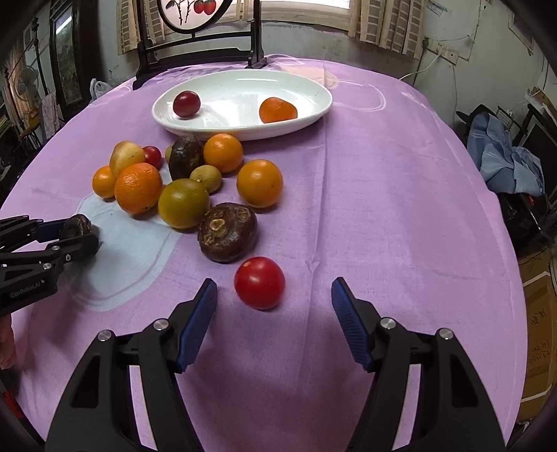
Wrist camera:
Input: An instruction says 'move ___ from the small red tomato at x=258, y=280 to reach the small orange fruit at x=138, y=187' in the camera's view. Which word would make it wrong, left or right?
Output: right
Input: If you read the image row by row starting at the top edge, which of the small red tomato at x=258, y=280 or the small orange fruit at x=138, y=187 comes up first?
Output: the small orange fruit
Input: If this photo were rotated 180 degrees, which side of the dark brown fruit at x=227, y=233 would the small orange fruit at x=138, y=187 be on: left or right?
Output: right
